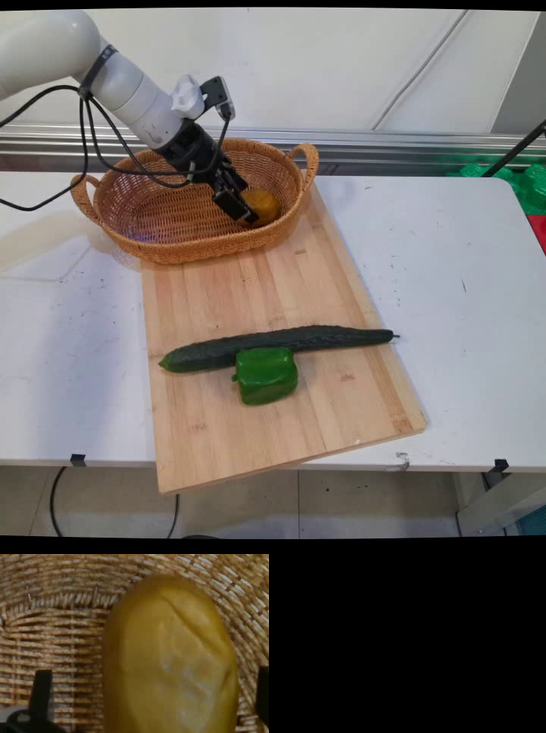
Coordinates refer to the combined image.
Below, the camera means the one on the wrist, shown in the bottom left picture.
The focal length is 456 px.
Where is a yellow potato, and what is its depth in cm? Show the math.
Position in the image: (169, 660)
Edges: (102, 667), (236, 663)
Span in the image = √((236 - 102)² + (667 - 663)²) = 134 px
Real span ≈ 5.2 cm
Depth = focal length × real span / span in the image = 456 × 5.2 / 134 = 17.7 cm
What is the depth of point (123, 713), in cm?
17.6
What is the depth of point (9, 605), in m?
0.24
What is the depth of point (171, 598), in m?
0.19
